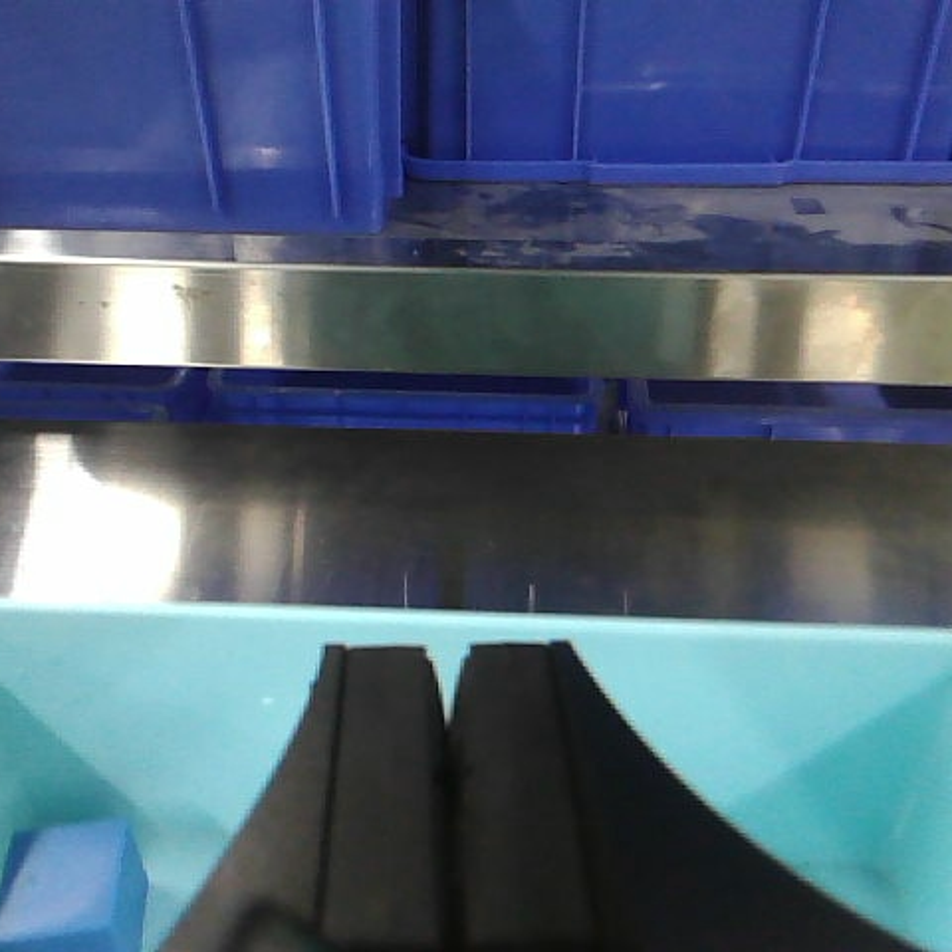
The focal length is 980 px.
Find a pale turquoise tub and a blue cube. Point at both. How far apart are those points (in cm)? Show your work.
Pale turquoise tub: pixel (70, 645), depth ≈ 29.8 cm
Blue cube: pixel (70, 889), depth ≈ 28.8 cm
Gap across the image ≈ 6.9 cm
Depth gap = 29.8 − 28.8 = 1.0 cm
Distance = √(gap across the image² + depth gap²) = √(6.9² + 1.0²) = 7.0 cm
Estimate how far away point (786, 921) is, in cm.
6.7
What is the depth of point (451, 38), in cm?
58.4
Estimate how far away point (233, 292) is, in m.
0.483
